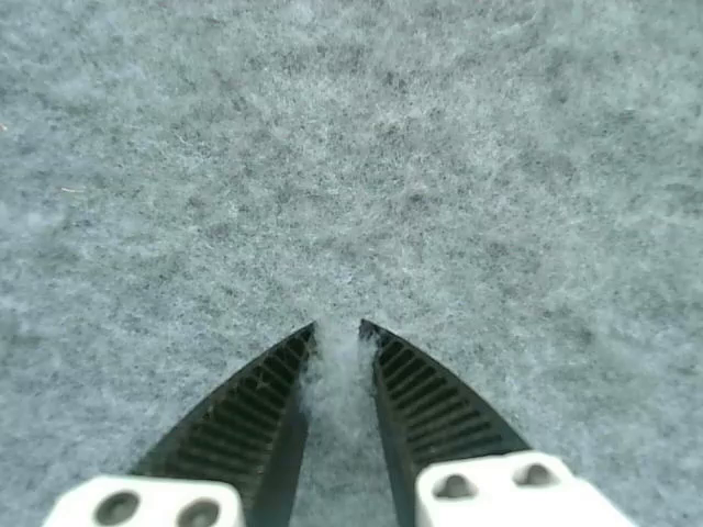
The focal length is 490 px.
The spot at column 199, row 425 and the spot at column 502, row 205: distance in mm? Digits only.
94

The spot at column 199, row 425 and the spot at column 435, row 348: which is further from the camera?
spot at column 435, row 348

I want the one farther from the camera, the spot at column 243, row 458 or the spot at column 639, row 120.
spot at column 639, row 120

